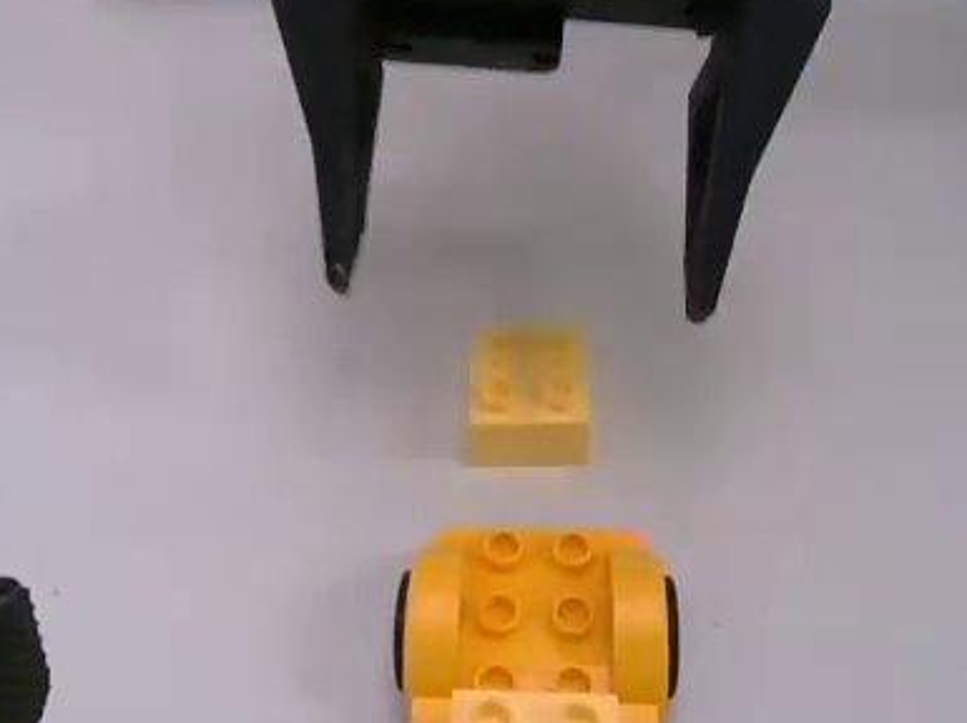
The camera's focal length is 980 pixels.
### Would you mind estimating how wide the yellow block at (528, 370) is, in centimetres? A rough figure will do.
about 3 centimeters

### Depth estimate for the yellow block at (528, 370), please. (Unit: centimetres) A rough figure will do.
about 27 centimeters

